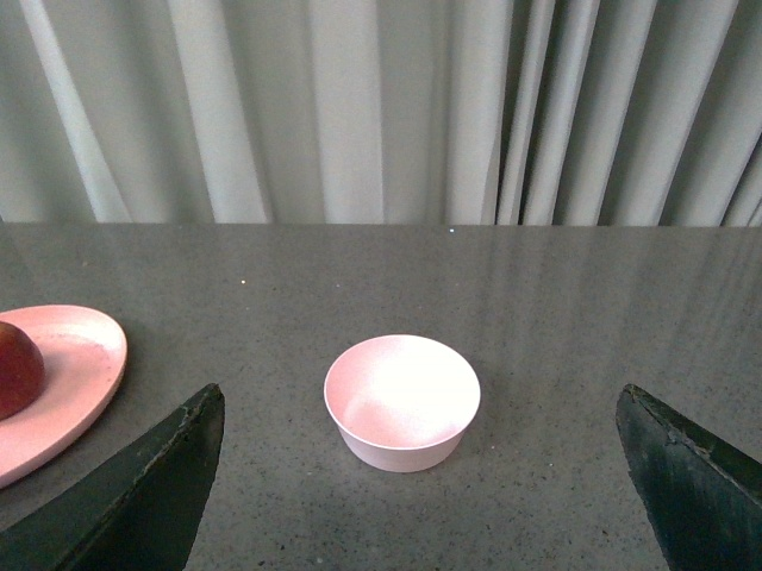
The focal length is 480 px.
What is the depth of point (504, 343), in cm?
48.4
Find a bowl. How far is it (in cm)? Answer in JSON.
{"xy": [404, 403], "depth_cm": 41.4}
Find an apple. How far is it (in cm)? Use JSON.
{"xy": [18, 370], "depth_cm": 38.6}
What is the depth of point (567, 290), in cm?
56.7
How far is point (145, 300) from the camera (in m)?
0.55
